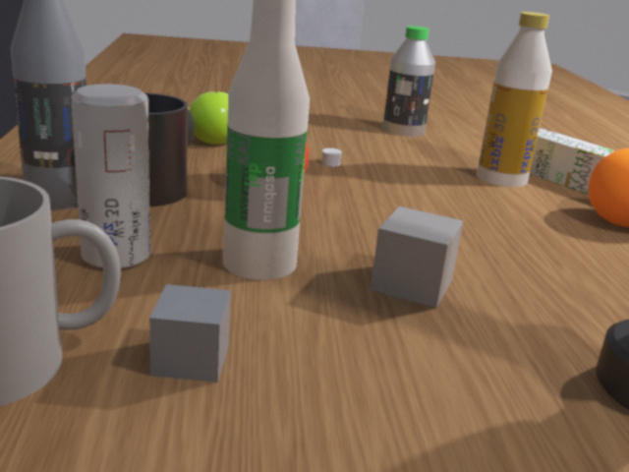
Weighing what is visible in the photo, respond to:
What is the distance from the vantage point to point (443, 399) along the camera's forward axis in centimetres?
42.3

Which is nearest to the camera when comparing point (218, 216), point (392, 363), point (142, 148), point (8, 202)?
point (8, 202)

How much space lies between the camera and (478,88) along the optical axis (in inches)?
50.80

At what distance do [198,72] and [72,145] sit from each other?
0.639 metres

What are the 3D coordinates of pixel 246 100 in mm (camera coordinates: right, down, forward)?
(-48, -95, 490)

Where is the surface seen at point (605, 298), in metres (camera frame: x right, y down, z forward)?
(0.236, 0.050, 0.563)

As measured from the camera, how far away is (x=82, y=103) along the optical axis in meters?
0.483

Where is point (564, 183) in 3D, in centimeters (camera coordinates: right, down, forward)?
(29.2, -6.1, 81.3)

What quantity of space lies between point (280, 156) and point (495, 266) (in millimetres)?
221

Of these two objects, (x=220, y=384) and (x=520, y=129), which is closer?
(x=220, y=384)

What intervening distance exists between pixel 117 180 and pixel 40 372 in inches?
6.27

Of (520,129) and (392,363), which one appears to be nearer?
(392,363)

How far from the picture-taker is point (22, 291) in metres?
0.370

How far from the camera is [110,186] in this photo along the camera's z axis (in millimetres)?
505

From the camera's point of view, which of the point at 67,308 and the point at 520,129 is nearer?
the point at 67,308

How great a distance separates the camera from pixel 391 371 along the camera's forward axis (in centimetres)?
44.6

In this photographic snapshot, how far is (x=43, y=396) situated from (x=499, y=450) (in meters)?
0.258

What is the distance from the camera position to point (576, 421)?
0.415m

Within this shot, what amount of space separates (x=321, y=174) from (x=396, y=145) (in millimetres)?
172

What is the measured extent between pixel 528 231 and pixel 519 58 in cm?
19.8

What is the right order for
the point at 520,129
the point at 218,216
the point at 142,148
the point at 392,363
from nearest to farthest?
the point at 392,363, the point at 142,148, the point at 218,216, the point at 520,129

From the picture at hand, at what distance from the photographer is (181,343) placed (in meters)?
0.410

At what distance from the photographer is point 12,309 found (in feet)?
1.208
